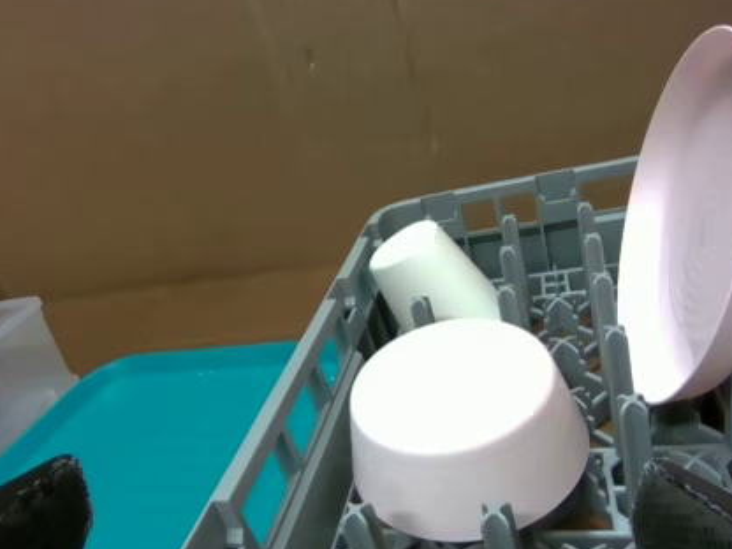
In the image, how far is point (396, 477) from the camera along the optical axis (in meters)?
0.243

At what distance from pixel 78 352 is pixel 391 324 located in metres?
0.430

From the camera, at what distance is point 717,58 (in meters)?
0.272

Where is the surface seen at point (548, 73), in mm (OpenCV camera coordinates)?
(167, -185, 524)

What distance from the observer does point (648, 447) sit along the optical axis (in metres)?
0.221

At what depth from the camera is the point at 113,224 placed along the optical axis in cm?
78.5

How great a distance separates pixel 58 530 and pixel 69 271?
88.1 cm

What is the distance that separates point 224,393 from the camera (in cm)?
49.1

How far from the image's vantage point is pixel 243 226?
2.346ft

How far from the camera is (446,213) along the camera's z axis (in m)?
0.485

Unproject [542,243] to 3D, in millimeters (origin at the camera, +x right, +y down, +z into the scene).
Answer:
(145, -25, 472)

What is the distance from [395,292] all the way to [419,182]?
0.840ft

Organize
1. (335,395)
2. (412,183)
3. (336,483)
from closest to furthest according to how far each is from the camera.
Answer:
1. (336,483)
2. (335,395)
3. (412,183)

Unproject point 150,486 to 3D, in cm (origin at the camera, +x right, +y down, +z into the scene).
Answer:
(-15.4, 15.1, 40.3)

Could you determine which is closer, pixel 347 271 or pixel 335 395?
pixel 335 395

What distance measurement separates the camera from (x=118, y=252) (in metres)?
0.808

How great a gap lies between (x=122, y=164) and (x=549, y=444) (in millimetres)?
659

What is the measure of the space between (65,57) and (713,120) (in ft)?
2.229

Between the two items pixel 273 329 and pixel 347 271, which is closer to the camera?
pixel 347 271

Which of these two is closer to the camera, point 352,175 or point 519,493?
point 519,493

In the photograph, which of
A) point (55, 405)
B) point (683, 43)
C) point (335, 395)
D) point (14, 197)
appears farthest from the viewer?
point (14, 197)

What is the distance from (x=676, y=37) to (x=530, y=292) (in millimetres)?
249

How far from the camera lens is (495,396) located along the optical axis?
0.810ft
